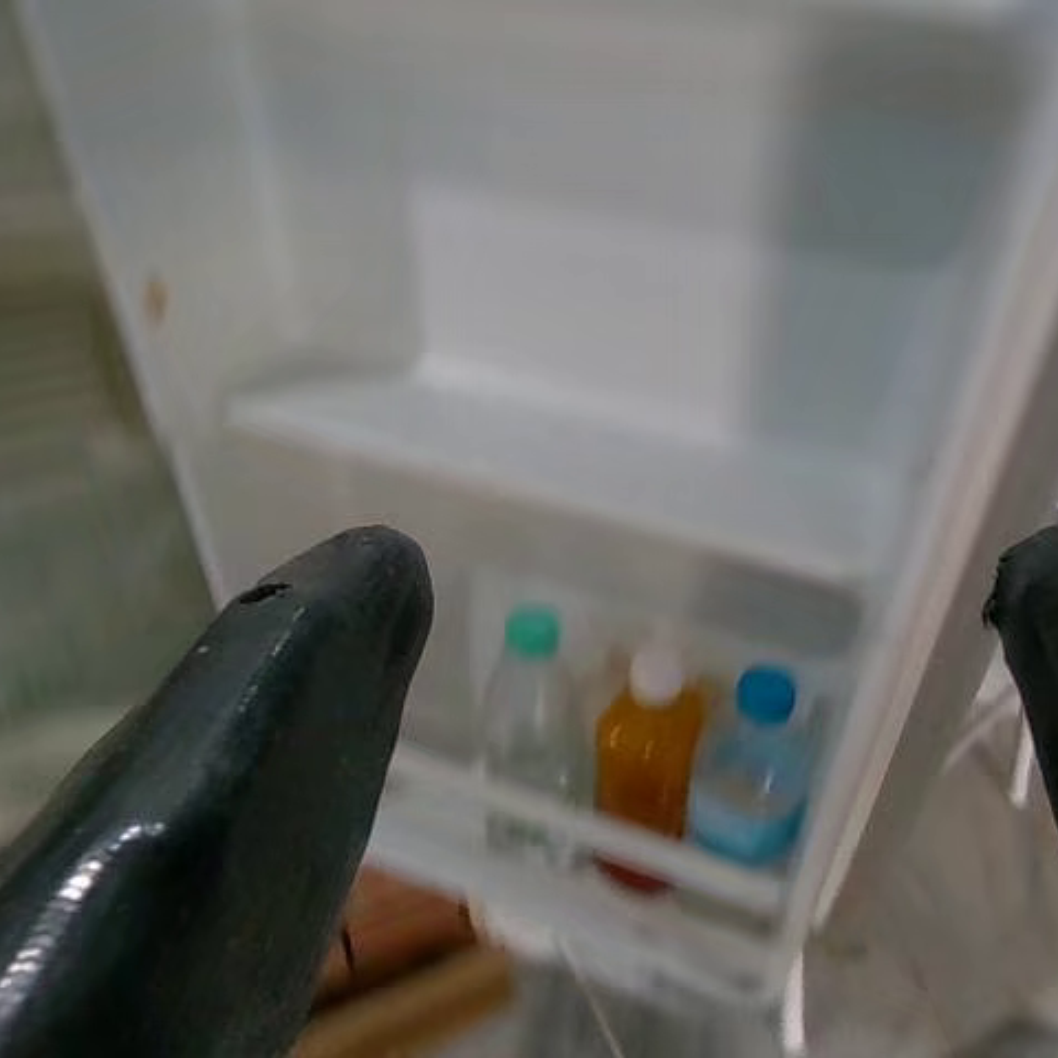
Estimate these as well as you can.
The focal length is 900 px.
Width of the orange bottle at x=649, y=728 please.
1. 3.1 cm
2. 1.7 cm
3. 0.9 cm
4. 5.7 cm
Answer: 4
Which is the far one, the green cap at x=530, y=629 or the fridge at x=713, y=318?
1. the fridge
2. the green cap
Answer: 2
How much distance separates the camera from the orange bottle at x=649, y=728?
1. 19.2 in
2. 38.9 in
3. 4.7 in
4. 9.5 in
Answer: 1
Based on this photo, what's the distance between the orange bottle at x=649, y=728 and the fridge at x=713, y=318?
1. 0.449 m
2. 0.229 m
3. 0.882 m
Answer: 2
